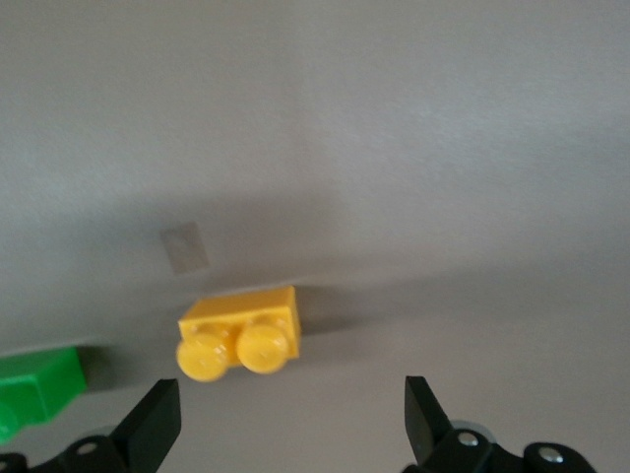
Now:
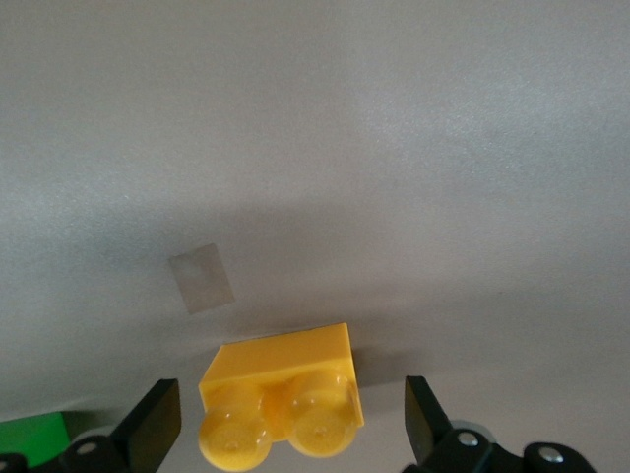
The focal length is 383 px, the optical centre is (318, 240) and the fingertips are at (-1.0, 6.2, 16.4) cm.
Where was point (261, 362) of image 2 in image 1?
[226, 309]
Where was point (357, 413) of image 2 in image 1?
[292, 346]
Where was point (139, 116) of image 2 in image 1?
[139, 123]
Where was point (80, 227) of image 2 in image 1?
[93, 205]
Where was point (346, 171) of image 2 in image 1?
[296, 171]
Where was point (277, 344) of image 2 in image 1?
[239, 297]
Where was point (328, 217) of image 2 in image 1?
[282, 205]
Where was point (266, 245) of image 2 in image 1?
[234, 225]
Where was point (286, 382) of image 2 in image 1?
[242, 322]
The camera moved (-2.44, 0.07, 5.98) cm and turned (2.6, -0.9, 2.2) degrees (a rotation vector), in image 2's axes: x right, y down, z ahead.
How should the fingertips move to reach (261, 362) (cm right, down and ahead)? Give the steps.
Same point in image 1: (226, 309)
Lens distortion: small
With the camera's turn undone = (226, 309) rotated by (-2.6, 0.9, -2.2) degrees = (235, 330)
Disparity in y = 330 - 362 = -32 px
Pixels from centre = 330 - 240 = 90 px
Depth = (focal length * move down - pixels from centre * move ahead) / disparity = (383 * 0.07 - 90 * 5.98) / (-32) = (26.81 - 538.2) / (-32) = -511.39 / (-32) = 16.0 cm
Right of the camera = (x - centre x) * depth / focal length = (261 - 318) * 16.0 / 383 = -2.4 cm
Down from the camera = (y - centre y) * depth / focal length = (362 - 240) * 16.0 / 383 = 5.1 cm
Offset = (right, down, depth) - fingertips = (-2.4, 5.1, 16.0) - (-1.0, 6.2, 16.4) = (-1.4, -1.1, -0.4) cm
Between the fingers? maybe
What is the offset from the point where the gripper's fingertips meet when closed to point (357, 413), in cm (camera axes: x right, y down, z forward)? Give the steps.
Same point in image 1: (292, 346)
Lens distortion: small
With the camera's turn undone = (292, 346) rotated by (-2.6, 0.9, -2.2) degrees = (302, 366)
Disparity in x = 302 - 357 = -55 px
Pixels from centre = 302 - 318 = -16 px
Depth = (focal length * move right - pixels from centre * move ahead) / disparity = (383 * (-2.44) - (-16) * 5.98) / (-55) = (-934.52 - (-95.68)) / (-55) = -838.84 / (-55) = 15.3 cm
Right of the camera = (x - centre x) * depth / focal length = (357 - 318) * 15.3 / 383 = 1.6 cm
Down from the camera = (y - centre y) * depth / focal length = (413 - 240) * 15.3 / 383 = 6.9 cm
Offset = (right, down, depth) - fingertips = (1.6, 6.9, 15.3) - (-1.0, 6.2, 16.4) = (2.6, 0.7, -1.1) cm
Between the fingers? maybe
